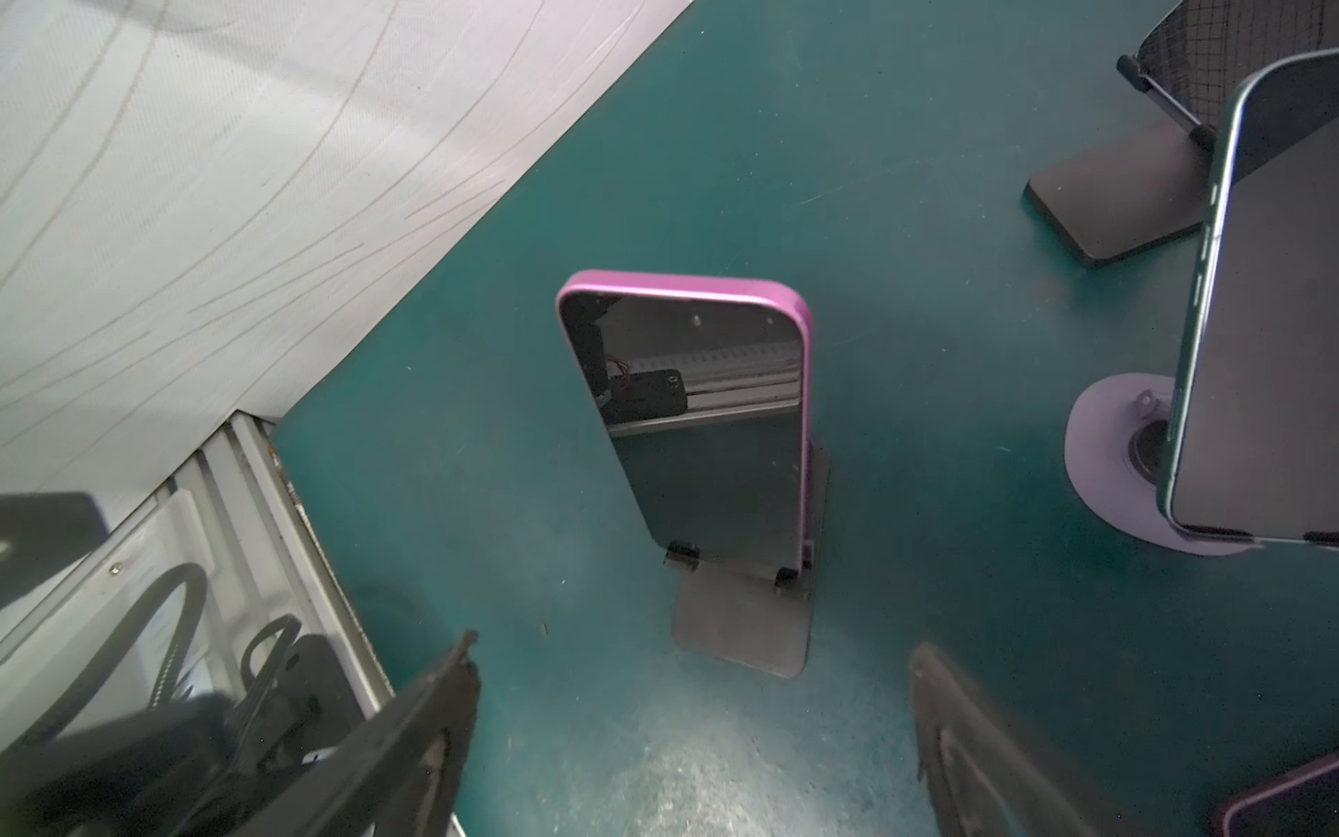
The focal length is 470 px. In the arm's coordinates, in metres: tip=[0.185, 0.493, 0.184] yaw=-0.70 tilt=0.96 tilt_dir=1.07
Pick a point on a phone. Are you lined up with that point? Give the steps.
Phone: at (1215, 475)
Where the gripper would land if lowered straight down: (773, 662)
Error right in the image: about 0.169 m
Error up in the image: about 0.056 m
Image right, in the arm's axes = (cos(yaw), sin(yaw)) = (cos(-0.70), sin(-0.70)) = (0.765, -0.644)
Image up, in the arm's axes = (-sin(yaw), cos(yaw)) = (0.644, 0.765)
Move = error right * image right + error up * image up = 0.169 * (0.765, -0.644) + 0.056 * (0.644, 0.765) = (0.165, -0.066) m
Target = tip + move = (0.185, 0.493) + (0.165, -0.066) = (0.350, 0.427) m
Length of the move = sqrt(0.165^2 + (-0.066)^2) = 0.178 m
Lined up (within 0.02 m)? 0.178 >= 0.02, so no
